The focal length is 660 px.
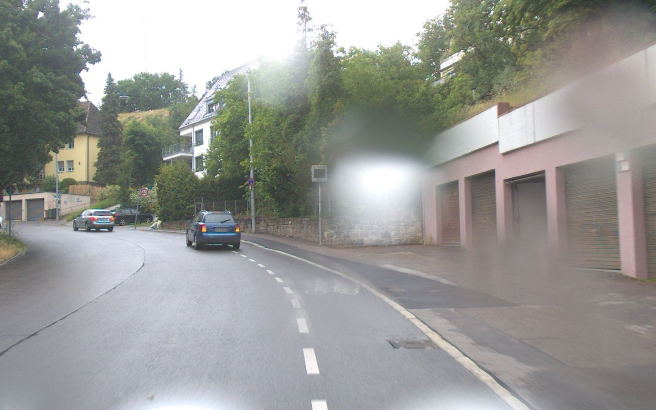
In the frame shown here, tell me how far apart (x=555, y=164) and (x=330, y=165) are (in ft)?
40.0

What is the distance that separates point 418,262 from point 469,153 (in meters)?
5.30

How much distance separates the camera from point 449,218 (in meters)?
24.2

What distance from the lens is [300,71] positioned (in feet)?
107

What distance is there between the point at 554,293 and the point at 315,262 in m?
8.81

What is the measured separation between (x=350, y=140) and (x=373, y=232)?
3.74 metres

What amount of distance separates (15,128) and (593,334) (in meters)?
25.4

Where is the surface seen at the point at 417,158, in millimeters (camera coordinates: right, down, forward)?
(3549, -1773, 26143)

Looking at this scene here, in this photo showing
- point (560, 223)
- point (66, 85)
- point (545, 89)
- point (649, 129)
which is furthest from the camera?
point (66, 85)

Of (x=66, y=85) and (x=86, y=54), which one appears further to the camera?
(x=86, y=54)

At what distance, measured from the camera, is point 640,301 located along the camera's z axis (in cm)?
994

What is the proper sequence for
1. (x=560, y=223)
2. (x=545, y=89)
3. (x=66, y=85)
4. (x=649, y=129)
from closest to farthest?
(x=649, y=129) < (x=560, y=223) < (x=545, y=89) < (x=66, y=85)

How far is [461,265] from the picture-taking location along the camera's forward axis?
16590 mm

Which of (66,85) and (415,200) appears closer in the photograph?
(66,85)

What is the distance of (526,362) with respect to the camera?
6380 mm

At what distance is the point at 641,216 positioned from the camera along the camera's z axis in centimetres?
1307

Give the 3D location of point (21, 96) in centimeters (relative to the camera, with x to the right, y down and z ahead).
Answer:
(-1035, -350, 2199)

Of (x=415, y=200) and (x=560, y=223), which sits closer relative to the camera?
(x=560, y=223)

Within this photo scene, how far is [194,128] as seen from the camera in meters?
75.1

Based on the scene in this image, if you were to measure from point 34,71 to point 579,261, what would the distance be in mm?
21259

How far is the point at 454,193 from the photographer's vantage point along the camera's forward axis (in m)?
23.5

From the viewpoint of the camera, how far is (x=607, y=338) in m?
7.48

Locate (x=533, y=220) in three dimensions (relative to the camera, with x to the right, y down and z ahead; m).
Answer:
(5.98, 0.43, 19.22)
